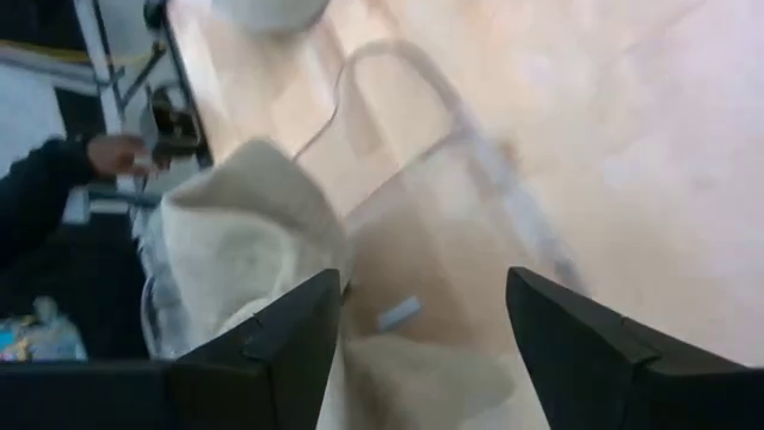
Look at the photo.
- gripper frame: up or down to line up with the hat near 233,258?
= down
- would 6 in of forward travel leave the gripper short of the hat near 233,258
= no
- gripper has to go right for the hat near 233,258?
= no
